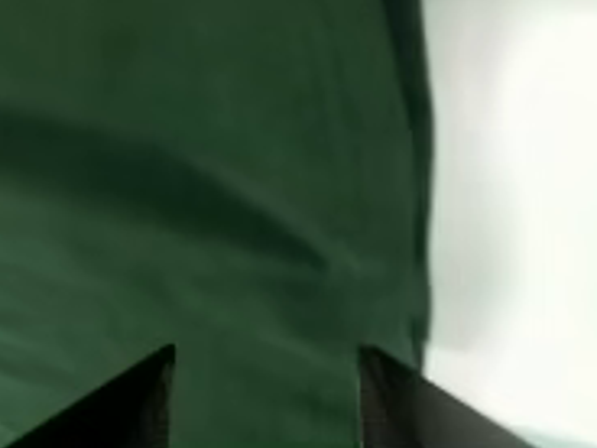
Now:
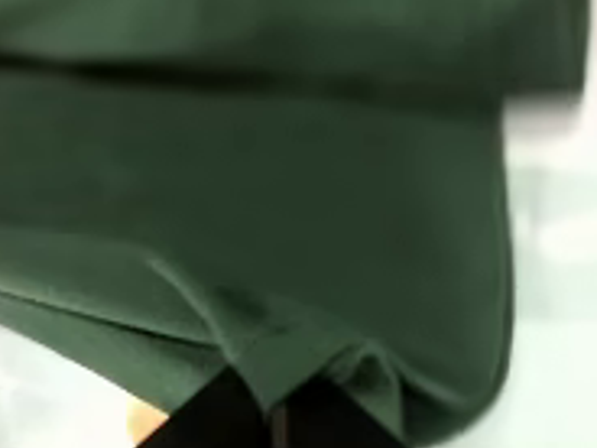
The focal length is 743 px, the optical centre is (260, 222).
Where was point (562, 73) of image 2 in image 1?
[407, 321]
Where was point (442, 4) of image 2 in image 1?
[309, 254]
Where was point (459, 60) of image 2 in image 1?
[323, 292]
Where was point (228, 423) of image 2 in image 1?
on the gripper
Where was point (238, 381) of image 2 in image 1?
on the gripper
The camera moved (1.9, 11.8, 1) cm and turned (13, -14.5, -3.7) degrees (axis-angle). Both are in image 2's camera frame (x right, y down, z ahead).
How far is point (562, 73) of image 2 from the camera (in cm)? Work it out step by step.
Same point in image 1: (407, 321)
Lens distortion: small
Without the rotation = (407, 321) rotated by (-13, 14.5, 3.7) degrees = (621, 538)
Shift in y = 538 - 73 = 465 px
Pixels from centre = 538 - 222 = 316 px
Depth = (focal length * move down - pixels from centre * move ahead) / shift = (743 * 11.8 - 316 * 1) / 465 = (8767.4 - 316) / 465 = 8451.4 / 465 = 18.2 cm
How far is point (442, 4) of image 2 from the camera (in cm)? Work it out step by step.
Same point in image 1: (309, 254)
Lens distortion: small
Without the rotation = (309, 254) rotated by (-13, 14.5, 3.7) degrees = (504, 445)
Shift in y = 445 - 4 = 441 px
Pixels from centre = 445 - 222 = 223 px
Depth = (focal length * move down - pixels from centre * move ahead) / shift = (743 * 11.8 - 223 * 1) / 441 = (8767.4 - 223) / 441 = 8544.4 / 441 = 19.4 cm
